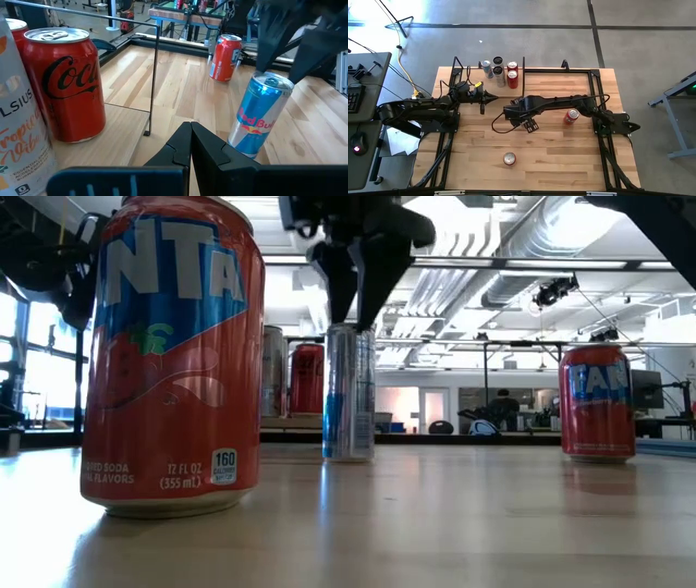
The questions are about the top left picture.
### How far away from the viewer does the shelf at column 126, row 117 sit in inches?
10.5 in

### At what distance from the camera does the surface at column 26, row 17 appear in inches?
106.1 in

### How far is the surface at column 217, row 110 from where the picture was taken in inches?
15.5 in

